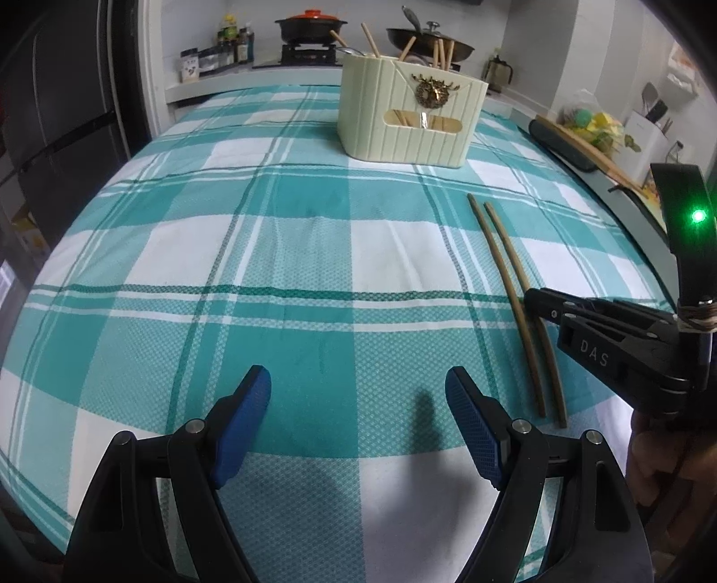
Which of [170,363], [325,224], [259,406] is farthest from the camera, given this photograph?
[325,224]

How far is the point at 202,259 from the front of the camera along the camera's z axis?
17.2 cm

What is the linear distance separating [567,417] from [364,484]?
0.131m

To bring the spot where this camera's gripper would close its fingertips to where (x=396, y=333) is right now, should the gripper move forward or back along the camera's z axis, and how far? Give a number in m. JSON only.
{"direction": "forward", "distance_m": 0.023}

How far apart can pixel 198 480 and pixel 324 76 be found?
2.517 feet

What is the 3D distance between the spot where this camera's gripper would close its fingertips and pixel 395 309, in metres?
0.049

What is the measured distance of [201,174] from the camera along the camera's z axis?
24.6cm

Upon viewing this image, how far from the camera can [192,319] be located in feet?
0.472

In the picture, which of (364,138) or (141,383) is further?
(364,138)

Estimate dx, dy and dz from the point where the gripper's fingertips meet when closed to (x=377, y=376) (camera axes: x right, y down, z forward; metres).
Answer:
(0.011, 0.006, 0.006)

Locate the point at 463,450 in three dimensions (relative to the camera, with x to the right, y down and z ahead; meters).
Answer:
(0.052, 0.075, 0.114)

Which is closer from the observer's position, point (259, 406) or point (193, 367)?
point (259, 406)

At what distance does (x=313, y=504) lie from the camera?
0.310 ft

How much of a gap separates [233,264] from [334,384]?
0.105 metres

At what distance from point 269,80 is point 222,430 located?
0.761 meters

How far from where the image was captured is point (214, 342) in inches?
5.40

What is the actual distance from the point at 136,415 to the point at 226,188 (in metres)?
0.210

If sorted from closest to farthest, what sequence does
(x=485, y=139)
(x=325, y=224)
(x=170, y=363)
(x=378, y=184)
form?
(x=170, y=363), (x=325, y=224), (x=378, y=184), (x=485, y=139)

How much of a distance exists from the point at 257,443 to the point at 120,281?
16.0cm

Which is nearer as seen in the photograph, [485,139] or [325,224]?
[325,224]

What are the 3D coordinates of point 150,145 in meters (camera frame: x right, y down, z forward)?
(-0.341, -0.252, 0.312)

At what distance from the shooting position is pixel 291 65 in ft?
1.839

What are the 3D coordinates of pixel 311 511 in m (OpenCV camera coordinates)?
(-0.019, 0.092, 0.092)

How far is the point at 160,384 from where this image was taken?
0.382 feet

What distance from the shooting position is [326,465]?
107mm

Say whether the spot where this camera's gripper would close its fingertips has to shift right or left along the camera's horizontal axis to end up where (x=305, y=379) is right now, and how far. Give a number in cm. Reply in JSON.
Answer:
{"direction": "left", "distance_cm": 2.5}

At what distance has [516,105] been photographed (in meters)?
0.640
